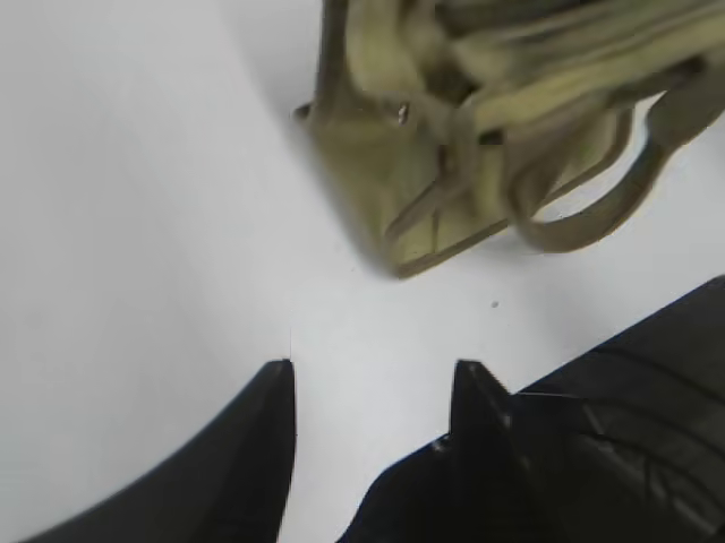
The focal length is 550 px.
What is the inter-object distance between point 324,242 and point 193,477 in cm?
27.3

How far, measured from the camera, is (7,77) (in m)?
0.355

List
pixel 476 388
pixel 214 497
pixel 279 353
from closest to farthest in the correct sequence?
pixel 214 497, pixel 476 388, pixel 279 353

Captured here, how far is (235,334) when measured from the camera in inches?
12.96

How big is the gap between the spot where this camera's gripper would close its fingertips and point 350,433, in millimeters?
212

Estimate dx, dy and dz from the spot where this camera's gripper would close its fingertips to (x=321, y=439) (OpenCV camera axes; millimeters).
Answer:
(-28, 73, 198)

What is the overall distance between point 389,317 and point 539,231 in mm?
106

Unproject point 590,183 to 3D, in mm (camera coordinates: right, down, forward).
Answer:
(148, -47, 367)

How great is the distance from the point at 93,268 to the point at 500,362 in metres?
0.249

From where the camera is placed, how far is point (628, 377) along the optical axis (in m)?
0.357

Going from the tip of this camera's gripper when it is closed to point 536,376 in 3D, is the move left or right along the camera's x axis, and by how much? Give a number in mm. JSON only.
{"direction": "right", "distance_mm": 100}

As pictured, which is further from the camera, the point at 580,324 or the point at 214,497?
the point at 580,324

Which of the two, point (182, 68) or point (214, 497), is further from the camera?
point (182, 68)

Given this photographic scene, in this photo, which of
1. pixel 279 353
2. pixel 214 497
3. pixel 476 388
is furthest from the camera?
pixel 279 353

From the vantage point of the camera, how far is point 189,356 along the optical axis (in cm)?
32.5

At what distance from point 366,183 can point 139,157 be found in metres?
0.145

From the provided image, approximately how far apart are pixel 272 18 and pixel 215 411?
0.839 ft

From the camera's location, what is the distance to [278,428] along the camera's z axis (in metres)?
0.098

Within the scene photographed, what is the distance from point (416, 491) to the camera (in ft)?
1.024

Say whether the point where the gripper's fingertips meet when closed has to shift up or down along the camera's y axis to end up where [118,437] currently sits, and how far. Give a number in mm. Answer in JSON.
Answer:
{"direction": "down", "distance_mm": 69}

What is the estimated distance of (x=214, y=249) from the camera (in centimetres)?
33.9

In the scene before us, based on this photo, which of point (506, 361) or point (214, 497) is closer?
point (214, 497)

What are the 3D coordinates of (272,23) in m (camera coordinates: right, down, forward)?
(-0.063, -0.156, 0.375)

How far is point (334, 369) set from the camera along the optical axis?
12.90 inches

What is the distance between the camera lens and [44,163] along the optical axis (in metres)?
0.344

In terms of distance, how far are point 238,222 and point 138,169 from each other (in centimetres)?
7.1

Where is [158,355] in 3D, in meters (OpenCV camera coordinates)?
(-0.120, 0.058, 0.324)
